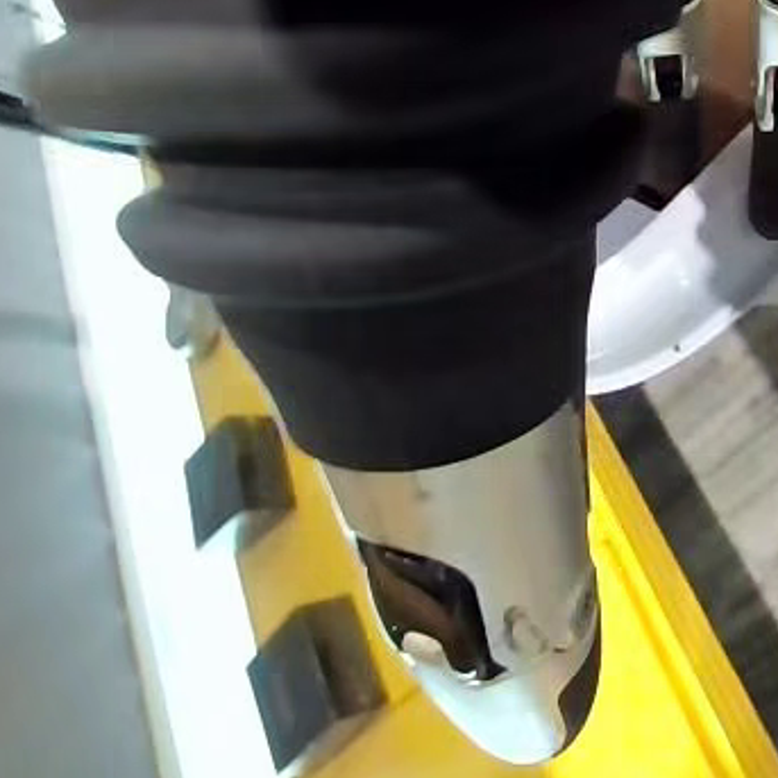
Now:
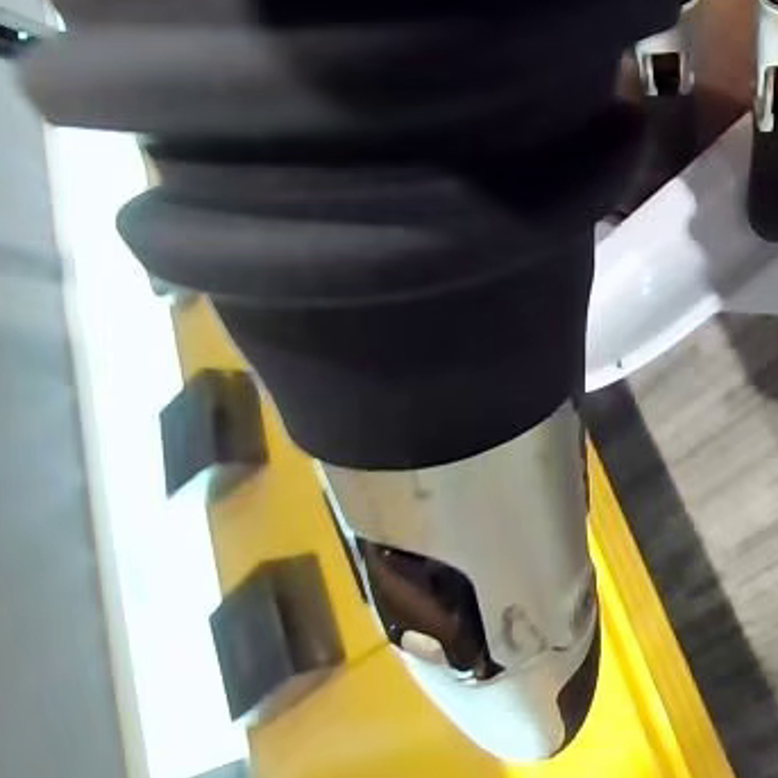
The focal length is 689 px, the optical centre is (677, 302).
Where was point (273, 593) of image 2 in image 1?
[310, 638]
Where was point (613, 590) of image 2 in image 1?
[657, 606]
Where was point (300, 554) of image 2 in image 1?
[335, 597]
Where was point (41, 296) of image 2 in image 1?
[55, 359]
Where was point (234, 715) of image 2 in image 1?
[278, 767]
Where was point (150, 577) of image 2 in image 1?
[182, 633]
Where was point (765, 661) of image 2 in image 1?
out of view
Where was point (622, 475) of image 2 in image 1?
[655, 491]
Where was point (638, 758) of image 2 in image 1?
out of view
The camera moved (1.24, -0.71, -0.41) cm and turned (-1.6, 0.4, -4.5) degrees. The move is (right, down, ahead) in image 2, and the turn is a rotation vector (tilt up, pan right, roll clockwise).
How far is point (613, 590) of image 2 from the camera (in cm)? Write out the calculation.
In image 1: (657, 606)
Lens distortion: small
Corrected for the turn = (657, 606) rotated by (1.6, -0.4, 4.5) degrees = (630, 581)
Shift in x = 630 - 613 = 17 px
Pixels from centre = 630 - 677 = -47 px
Depth = (focal length * move right - pixels from centre * move ahead) / shift = (689 * 1.24 - (-47) * (-0.41)) / 17 = (854.36 - 19.27) / 17 = 835.09 / 17 = 49.1 cm
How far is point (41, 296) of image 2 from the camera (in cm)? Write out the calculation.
In image 1: (55, 359)
Lens distortion: small
Corrected for the turn = (55, 359) rotated by (1.6, -0.4, 4.5) degrees = (45, 291)
Shift in y = 291 - 296 = -5 px, too small to triangulate
Estimated depth: about 101.7 cm
